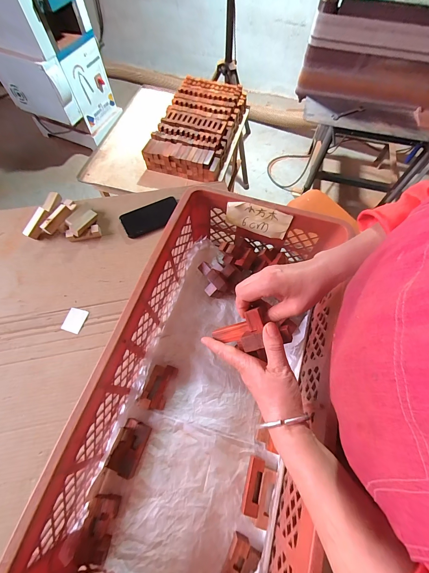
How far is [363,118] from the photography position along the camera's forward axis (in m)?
1.163

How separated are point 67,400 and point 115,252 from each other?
0.345 m

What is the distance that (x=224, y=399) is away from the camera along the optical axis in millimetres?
492

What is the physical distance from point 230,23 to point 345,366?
2227mm

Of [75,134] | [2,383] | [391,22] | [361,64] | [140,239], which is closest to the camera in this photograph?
[2,383]

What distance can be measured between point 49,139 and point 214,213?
2.174 meters

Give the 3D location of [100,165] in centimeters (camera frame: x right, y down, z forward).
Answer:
(-47.3, -50.3, 107.2)

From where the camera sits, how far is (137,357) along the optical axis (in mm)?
470

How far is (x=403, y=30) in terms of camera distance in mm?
1046

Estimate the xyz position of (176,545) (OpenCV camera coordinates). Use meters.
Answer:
(-0.060, 0.404, 0.403)

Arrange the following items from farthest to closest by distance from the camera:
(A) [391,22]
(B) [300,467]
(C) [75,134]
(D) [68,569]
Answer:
1. (C) [75,134]
2. (A) [391,22]
3. (D) [68,569]
4. (B) [300,467]

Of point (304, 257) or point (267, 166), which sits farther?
point (267, 166)

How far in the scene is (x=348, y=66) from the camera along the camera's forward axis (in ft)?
3.785

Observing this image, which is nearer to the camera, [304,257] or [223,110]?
[304,257]

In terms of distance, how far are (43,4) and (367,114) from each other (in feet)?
5.242

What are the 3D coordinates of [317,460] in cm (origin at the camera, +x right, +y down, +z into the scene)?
(11.3, 19.1, 28.3)

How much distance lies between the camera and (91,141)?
6.084 feet

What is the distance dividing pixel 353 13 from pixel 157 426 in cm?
159.3

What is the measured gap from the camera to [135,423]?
0.464 m

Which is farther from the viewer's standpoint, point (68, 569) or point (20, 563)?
point (68, 569)

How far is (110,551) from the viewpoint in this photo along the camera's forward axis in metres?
0.412

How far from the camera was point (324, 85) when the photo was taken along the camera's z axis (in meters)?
1.223

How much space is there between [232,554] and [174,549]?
0.300 ft
